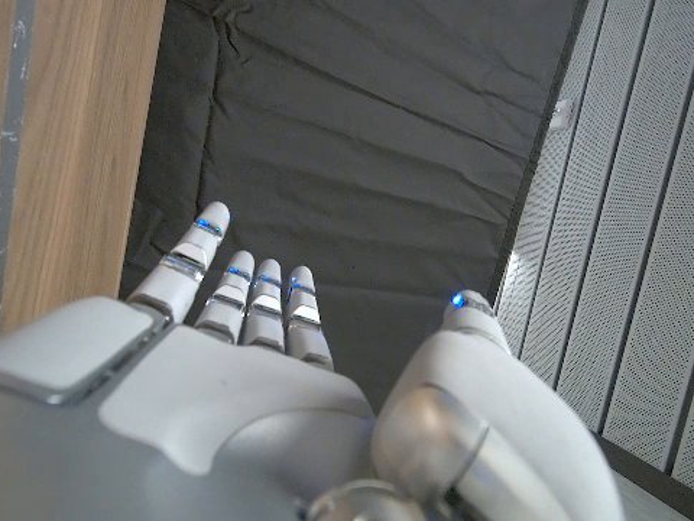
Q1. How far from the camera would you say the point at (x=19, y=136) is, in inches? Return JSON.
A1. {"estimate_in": 8.1}

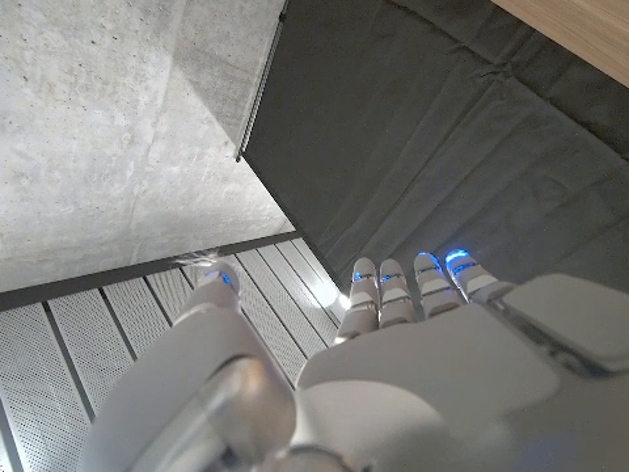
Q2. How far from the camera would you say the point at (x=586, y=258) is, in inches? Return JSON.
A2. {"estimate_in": 25.9}

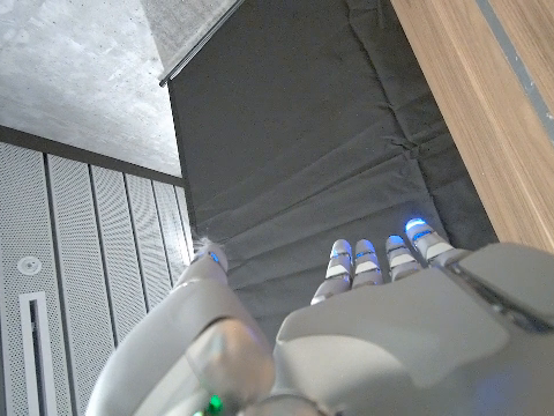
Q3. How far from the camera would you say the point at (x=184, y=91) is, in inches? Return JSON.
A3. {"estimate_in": 45.3}

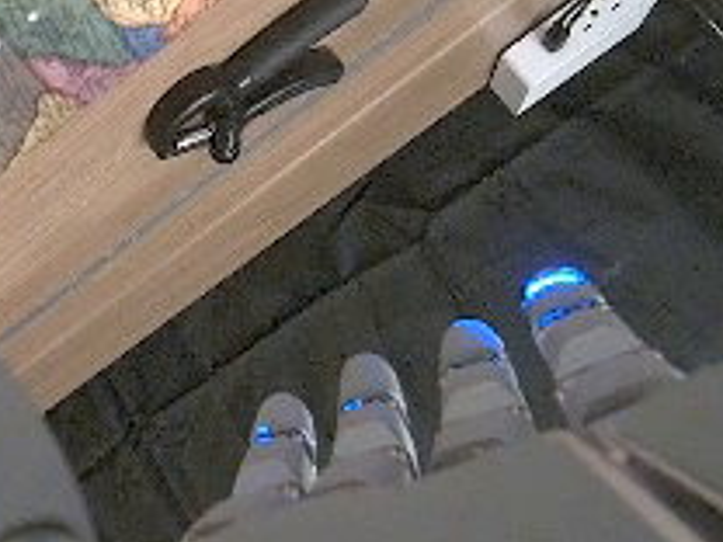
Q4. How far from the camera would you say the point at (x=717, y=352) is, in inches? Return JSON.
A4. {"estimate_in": 37.9}

